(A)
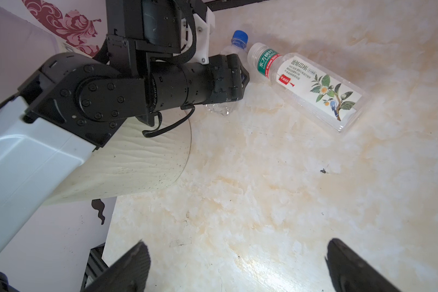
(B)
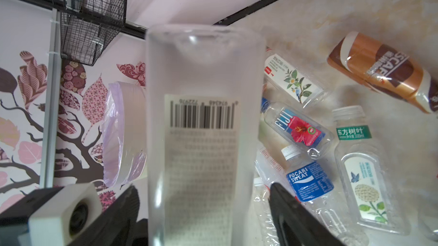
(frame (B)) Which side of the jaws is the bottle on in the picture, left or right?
Right
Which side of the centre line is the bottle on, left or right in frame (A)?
Right
